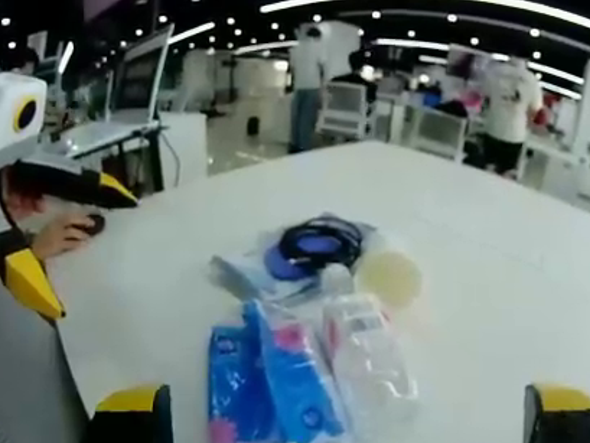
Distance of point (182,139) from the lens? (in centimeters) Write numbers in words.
One hundred ninety-six centimetres.
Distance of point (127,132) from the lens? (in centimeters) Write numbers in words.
Sixty centimetres.
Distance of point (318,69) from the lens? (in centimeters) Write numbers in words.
Three hundred forty-one centimetres.
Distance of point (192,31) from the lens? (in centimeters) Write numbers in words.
Four hundred sixty centimetres.
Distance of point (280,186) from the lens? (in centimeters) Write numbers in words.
Sixty-five centimetres.
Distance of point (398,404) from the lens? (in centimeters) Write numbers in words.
Sixteen centimetres.
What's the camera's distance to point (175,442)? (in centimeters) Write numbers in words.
Seventeen centimetres.
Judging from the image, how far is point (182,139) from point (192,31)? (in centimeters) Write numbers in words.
Four hundred twelve centimetres.
